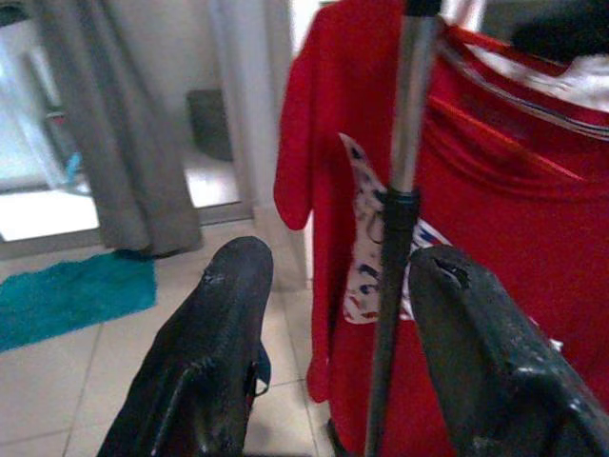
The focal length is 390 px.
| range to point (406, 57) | 9.1 in. |
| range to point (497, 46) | 10.2 in. |
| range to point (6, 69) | 43.4 in. |
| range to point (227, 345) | 2.6 in. |
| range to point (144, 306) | 45.2 in. |
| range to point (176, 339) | 2.6 in. |
